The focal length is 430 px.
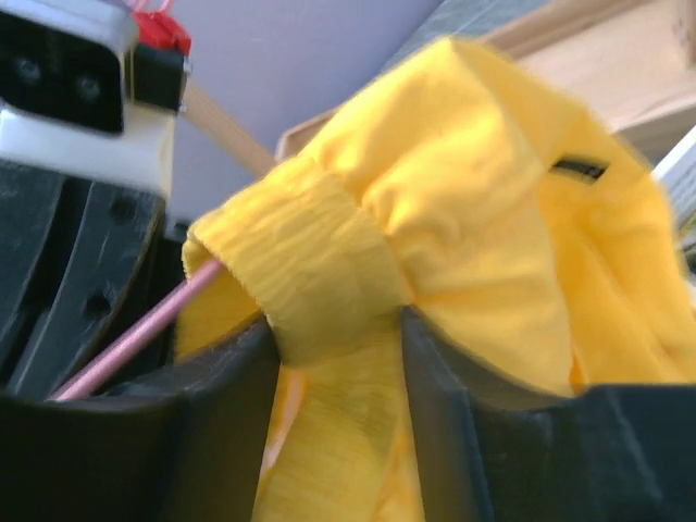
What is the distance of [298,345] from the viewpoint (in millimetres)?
134

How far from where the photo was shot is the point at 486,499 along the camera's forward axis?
59 mm

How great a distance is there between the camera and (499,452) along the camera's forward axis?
5.0 cm

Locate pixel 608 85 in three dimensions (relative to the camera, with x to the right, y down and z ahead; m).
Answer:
(0.278, -0.192, 0.467)

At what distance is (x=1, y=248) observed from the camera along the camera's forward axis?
126 millimetres

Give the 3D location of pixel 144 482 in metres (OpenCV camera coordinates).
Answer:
(-0.029, 0.031, 0.058)

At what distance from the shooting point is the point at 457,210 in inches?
5.88

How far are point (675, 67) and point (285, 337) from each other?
0.510 metres

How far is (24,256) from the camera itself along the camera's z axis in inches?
5.02

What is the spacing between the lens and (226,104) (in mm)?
695

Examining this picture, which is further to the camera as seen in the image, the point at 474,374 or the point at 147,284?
the point at 147,284

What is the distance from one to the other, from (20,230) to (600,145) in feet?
0.771

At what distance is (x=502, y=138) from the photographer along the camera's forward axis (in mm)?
157

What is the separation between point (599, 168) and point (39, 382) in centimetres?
23.6

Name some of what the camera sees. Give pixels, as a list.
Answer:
- hanger wire [141, 331]

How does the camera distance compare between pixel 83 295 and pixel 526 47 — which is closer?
pixel 83 295

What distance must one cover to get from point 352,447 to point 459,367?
0.237 ft

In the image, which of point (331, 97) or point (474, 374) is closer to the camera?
point (474, 374)
